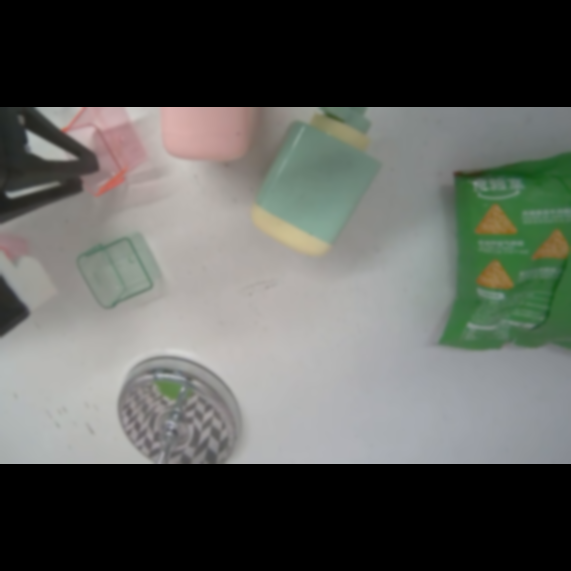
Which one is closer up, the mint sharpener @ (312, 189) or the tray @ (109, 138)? the mint sharpener
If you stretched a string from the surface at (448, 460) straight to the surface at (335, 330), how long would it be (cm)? about 19.5 cm
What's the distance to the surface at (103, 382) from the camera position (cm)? about 35.5 cm
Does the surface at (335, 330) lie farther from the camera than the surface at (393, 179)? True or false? true
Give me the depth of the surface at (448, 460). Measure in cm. about 37.5 cm
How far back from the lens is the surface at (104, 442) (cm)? about 40.4 cm
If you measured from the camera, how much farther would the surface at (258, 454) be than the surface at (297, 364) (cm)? about 6.3 cm
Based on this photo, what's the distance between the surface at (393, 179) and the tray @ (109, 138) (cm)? about 24.5 cm
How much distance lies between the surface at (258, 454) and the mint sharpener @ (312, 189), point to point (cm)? about 33.9 cm
